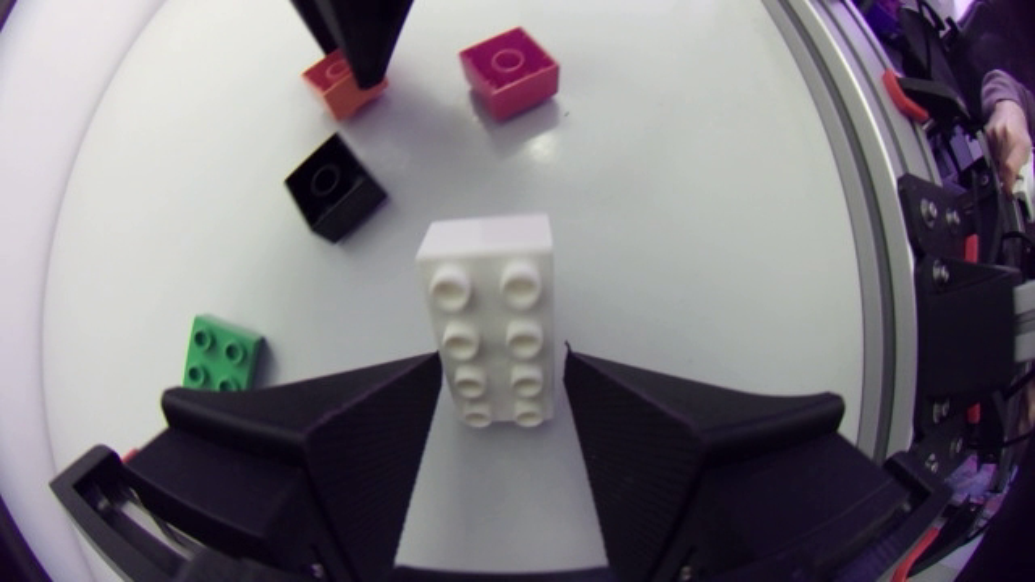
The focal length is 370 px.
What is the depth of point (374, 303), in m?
0.14
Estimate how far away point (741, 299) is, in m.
0.12
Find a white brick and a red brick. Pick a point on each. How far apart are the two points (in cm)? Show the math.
White brick: pixel (484, 324), depth ≈ 10.6 cm
Red brick: pixel (510, 71), depth ≈ 13.5 cm
Difference in the image plane ≈ 9.6 cm
Depth difference = 13.5 − 10.6 = 2.9 cm
Distance = √(difference in the image plane² + depth difference²) = √(9.6² + 2.9²) = 10.0 cm
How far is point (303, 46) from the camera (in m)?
0.18
